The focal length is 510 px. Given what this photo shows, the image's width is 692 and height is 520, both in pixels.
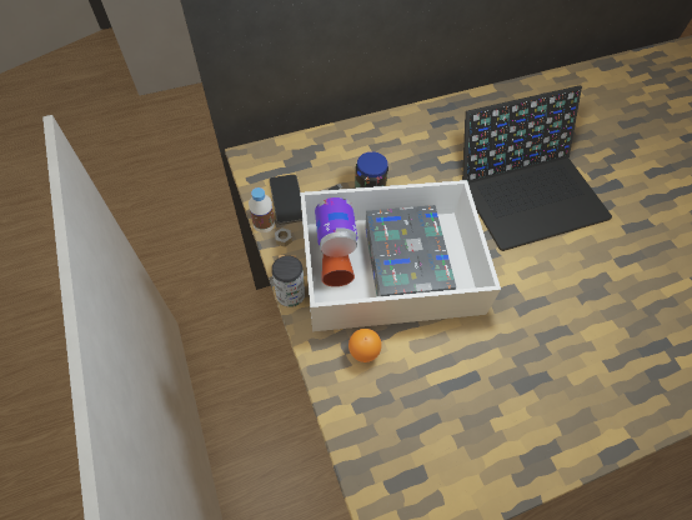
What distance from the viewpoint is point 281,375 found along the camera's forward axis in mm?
2012

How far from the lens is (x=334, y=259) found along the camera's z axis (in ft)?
3.784

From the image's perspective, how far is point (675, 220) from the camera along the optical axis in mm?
1329

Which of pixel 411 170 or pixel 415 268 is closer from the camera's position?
pixel 415 268

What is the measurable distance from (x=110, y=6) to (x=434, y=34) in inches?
68.86

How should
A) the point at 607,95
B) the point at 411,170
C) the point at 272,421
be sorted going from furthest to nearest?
the point at 272,421
the point at 607,95
the point at 411,170

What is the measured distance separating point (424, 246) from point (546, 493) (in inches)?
22.04

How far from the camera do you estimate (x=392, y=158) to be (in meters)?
1.422

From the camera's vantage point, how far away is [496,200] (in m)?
1.334

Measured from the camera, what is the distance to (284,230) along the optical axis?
125.9 cm

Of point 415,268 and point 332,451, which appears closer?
point 332,451

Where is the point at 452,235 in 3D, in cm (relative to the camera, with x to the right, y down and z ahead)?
(26.9, -6.1, 128.4)

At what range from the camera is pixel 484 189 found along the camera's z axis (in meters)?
1.354

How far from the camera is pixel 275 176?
1.366 m

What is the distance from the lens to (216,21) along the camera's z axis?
1178 millimetres

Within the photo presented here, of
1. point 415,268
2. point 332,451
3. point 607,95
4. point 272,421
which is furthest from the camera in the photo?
point 272,421

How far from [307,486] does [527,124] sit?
1383 millimetres

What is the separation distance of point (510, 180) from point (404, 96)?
44.6 centimetres

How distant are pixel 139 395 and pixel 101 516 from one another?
436mm

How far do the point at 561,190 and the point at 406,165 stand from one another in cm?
41.8

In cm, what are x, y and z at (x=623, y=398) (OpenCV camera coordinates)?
(58.9, 29.2, 107.4)

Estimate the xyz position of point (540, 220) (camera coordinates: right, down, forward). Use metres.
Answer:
(0.498, -0.101, 1.304)

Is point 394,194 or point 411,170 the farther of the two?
point 411,170
